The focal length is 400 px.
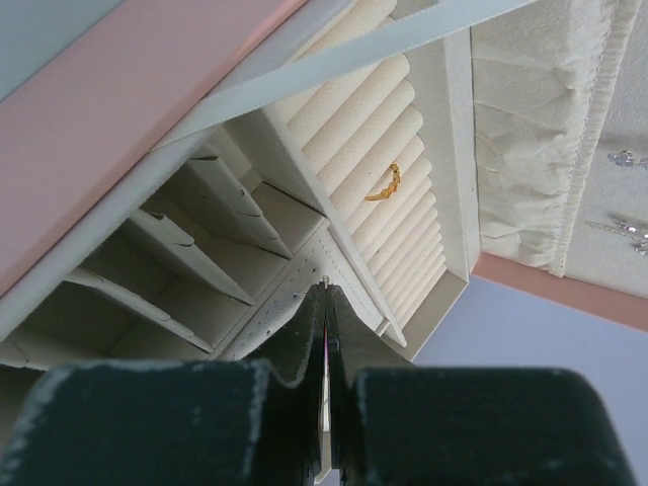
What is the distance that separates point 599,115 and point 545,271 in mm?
138

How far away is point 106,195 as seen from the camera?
81 mm

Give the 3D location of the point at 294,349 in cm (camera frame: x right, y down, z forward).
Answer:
(-0.7, 2.2, 8.4)

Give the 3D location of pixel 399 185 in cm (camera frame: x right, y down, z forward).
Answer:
(3.2, -2.7, 18.2)

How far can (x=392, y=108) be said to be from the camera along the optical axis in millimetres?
153

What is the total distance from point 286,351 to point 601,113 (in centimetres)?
14.5

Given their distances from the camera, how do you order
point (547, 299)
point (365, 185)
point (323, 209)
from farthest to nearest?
point (547, 299) > point (365, 185) > point (323, 209)

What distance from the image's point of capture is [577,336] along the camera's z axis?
48.1cm

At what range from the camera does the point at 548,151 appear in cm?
16.7

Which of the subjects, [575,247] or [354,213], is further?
[575,247]

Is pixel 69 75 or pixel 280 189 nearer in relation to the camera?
pixel 69 75

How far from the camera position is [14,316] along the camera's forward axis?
7.3 centimetres

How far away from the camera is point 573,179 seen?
0.177m

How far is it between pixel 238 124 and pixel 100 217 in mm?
55

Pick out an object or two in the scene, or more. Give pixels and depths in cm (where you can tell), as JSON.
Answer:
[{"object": "perforated panel", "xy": [289, 304], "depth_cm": 14.8}, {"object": "ring rolls", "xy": [349, 132]}]

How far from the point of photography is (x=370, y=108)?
0.144m

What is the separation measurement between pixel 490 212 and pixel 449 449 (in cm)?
22.0

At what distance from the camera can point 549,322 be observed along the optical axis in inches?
19.66
